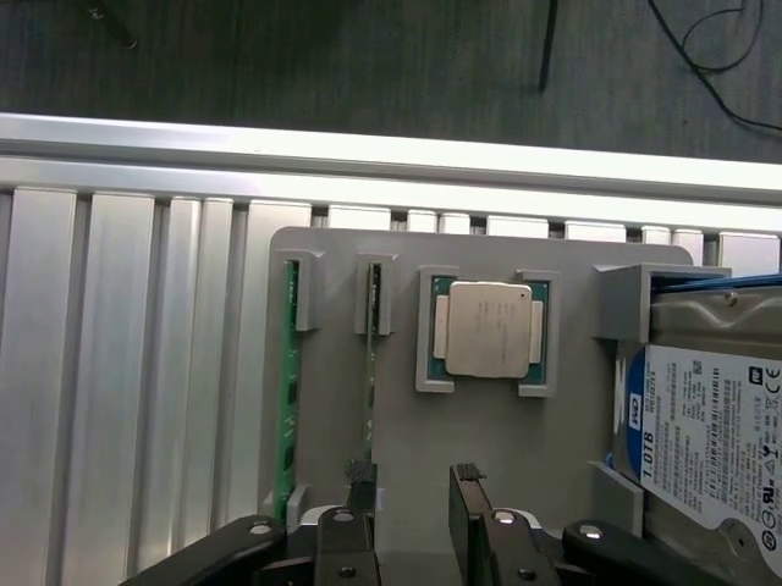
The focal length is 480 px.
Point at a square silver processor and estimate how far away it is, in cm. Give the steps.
Location: (490, 314)
Opposite edges: (486, 377), (491, 282)
Apparent size = sqrt((491 - 486)^2 + (377 - 282)^2) = 95 px
Physical size ≈ 4.3 cm
Depth = focal length * physical size / apparent size = 480 * 4.3 / 95 = 21.7 cm
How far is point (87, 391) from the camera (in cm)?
23.4
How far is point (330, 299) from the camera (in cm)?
23.3
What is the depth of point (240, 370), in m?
0.236
